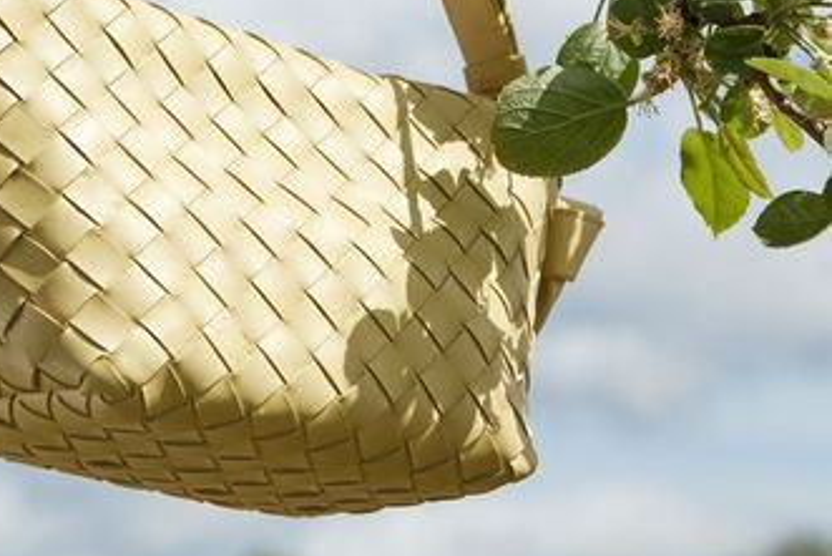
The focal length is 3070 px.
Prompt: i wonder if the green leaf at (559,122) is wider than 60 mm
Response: no

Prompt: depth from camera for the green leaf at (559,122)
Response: 1005 mm

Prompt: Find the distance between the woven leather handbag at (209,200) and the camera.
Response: 1008 mm

